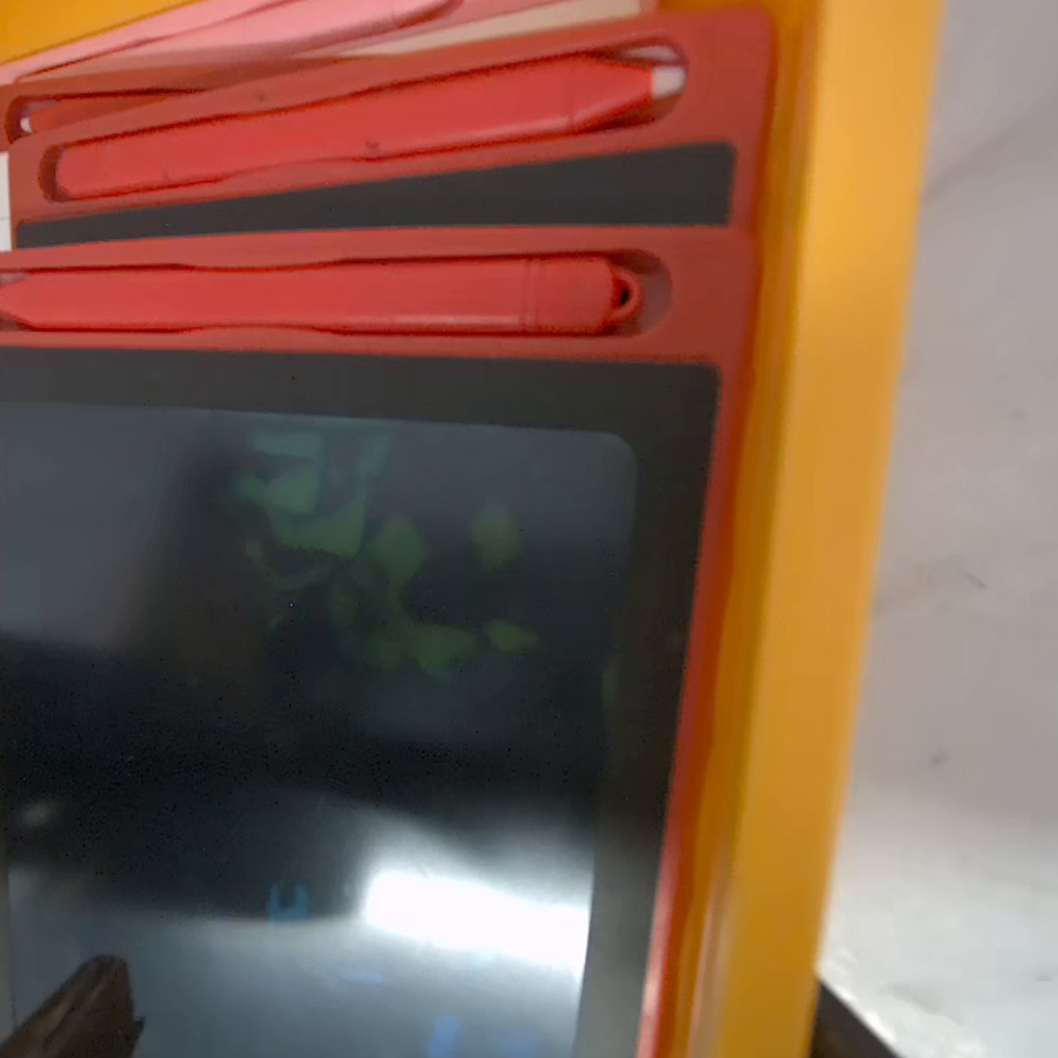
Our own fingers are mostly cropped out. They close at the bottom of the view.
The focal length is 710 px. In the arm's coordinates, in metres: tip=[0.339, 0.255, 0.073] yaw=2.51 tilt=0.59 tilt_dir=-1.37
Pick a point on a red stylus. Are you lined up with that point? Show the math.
Red stylus: at (313, 296)
Going straight down, the gripper lands at: (468, 965)
Offset right in the picture ≈ -0.024 m
Offset up in the picture ≈ 0.092 m
Picture right, in the arm's axes = (cos(yaw), sin(yaw)) = (cos(2.51), sin(2.51)) = (-0.807, 0.590)
Picture up, in the arm's axes = (-sin(yaw), cos(yaw)) = (-0.590, -0.807)
Move = offset right × picture right + offset up × picture up = -0.024 × (-0.807, 0.590) + 0.092 × (-0.590, -0.807) = (-0.035, -0.088) m
Target = tip + move = (0.339, 0.255) + (-0.035, -0.088) = (0.304, 0.167) m
Distance to move = √((-0.035)² + (-0.088)²) = 0.095 m
Lined up (within 0.02 m)? 0.095 ≥ 0.02, so no
